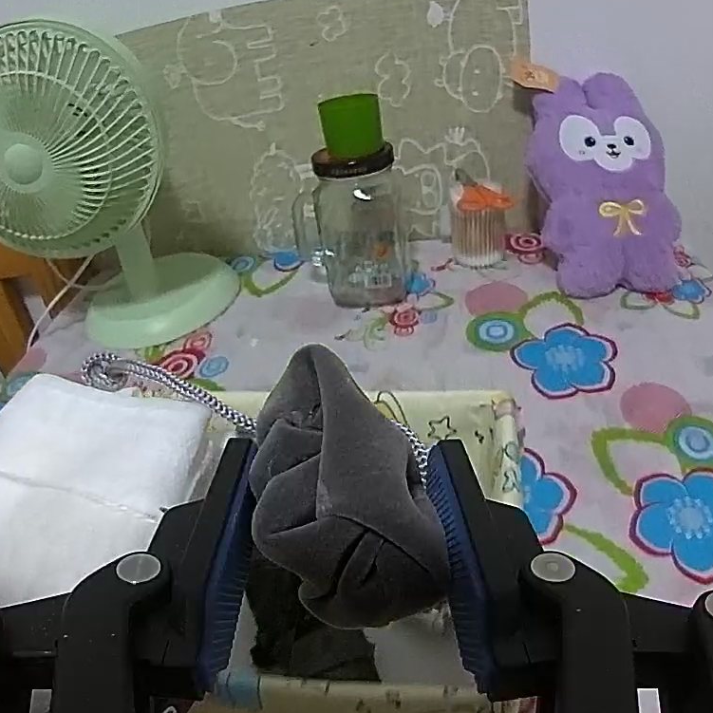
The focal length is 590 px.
Looking at the image, the towel seen at (x=64, y=485) is positioned relative to the cotton swab tub seen at (x=478, y=229) in this vertical direction: down.
Considering only the image's vertical axis, the way the purple plush rabbit lies from the bunched grey cloth seen at (x=329, y=419) is up.
In camera directions, the green desk fan seen at (x=45, y=162) must be moved to the pale yellow fabric box seen at (x=500, y=419) by 30.3 centimetres to the right, 16.4 centimetres down and 14.9 centimetres back.
Horizontal move in the image needed to bring the green desk fan to the bunched grey cloth seen at (x=329, y=419): right.
If the robot picked up the cotton swab tub seen at (x=478, y=229), it would carry it to the green desk fan by moving it to the left in the frame.
If the green desk fan were picked up and set down at the purple plush rabbit, it would have traveled across the image to the right.
